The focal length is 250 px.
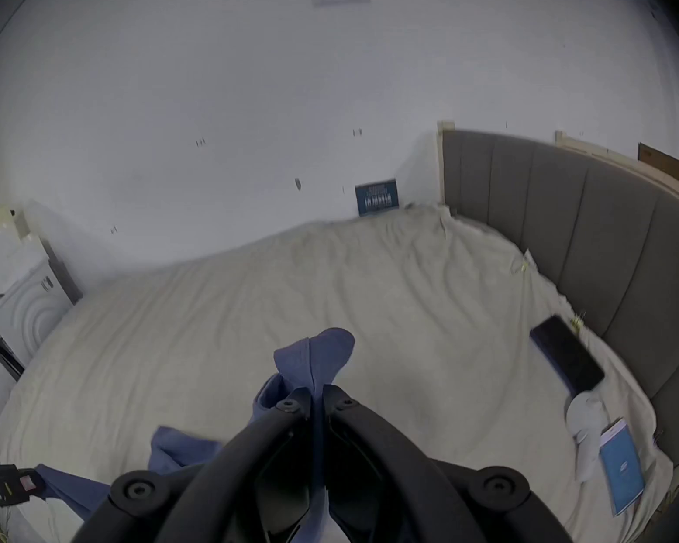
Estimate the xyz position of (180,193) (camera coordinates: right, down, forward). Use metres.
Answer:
(-0.678, -0.345, 0.890)

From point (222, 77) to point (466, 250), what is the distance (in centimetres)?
103.3

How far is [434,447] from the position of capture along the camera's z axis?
0.868 ft

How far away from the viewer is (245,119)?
79.3 cm

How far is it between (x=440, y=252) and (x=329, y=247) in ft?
1.12

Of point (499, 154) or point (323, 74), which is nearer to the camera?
point (499, 154)

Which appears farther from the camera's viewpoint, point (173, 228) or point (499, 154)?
point (173, 228)

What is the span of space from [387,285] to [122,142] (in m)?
1.23

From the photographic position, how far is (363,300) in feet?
1.77

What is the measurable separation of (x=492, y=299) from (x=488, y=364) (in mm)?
158

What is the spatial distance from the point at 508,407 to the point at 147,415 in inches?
25.30

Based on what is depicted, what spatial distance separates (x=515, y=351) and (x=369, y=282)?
1.160 feet

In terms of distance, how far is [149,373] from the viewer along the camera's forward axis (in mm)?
429

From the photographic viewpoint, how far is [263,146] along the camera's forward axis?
860 mm

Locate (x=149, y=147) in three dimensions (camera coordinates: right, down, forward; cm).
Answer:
(-79.3, -54.1, 76.0)

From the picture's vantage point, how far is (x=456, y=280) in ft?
1.72

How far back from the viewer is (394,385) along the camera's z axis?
1.173 feet

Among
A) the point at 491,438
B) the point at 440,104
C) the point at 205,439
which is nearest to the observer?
the point at 491,438

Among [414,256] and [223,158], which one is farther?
[223,158]

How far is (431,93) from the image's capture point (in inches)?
31.80

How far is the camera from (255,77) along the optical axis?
71.4 cm

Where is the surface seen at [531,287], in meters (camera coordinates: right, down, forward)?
(0.415, 0.030, 0.434)

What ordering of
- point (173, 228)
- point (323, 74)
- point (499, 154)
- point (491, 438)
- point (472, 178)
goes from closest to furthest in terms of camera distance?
point (491, 438) → point (499, 154) → point (472, 178) → point (323, 74) → point (173, 228)
